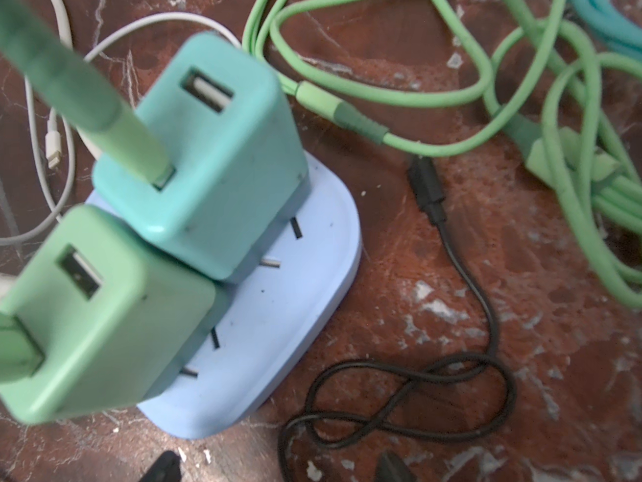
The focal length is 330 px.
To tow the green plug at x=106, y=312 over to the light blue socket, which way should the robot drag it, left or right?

Right.

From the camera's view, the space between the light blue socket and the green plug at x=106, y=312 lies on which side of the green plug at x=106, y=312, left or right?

Right.

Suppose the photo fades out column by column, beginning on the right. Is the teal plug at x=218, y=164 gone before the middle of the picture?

No.

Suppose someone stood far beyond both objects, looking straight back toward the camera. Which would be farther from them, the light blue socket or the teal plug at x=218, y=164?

The teal plug.

